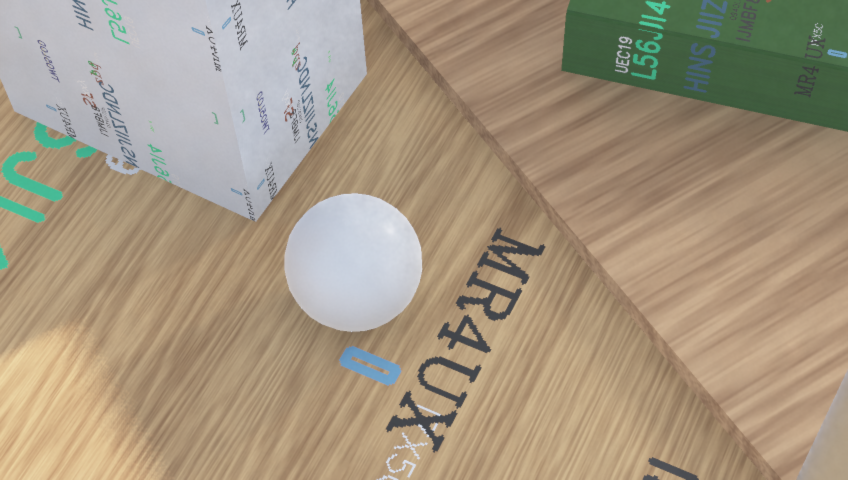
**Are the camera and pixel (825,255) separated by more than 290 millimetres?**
Yes.

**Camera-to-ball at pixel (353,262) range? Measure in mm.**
377 millimetres.

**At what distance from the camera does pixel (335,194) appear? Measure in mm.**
435 millimetres.

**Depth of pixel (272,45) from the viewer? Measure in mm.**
391 millimetres.

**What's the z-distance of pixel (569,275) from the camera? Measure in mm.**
416 millimetres.

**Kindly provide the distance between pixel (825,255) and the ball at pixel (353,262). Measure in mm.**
142 millimetres.

